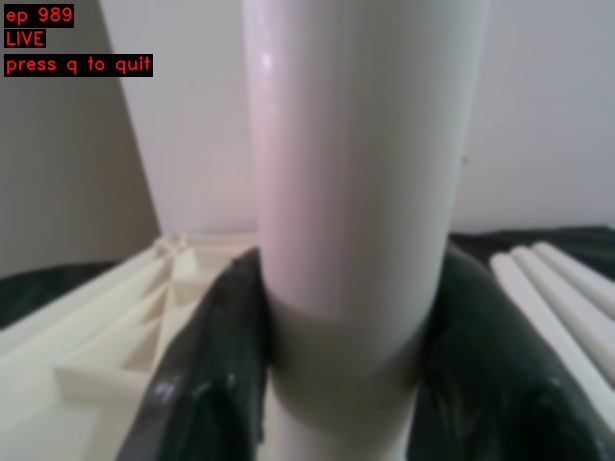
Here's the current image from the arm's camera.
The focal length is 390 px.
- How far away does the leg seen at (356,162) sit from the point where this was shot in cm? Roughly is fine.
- About 6 cm.
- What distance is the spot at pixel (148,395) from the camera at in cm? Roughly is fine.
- About 6 cm.
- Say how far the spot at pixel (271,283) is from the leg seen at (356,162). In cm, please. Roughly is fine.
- About 3 cm.
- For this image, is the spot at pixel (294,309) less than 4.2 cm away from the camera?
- Nope.
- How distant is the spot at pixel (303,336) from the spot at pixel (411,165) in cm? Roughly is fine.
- About 3 cm.
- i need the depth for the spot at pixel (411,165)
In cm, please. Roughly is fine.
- About 6 cm.
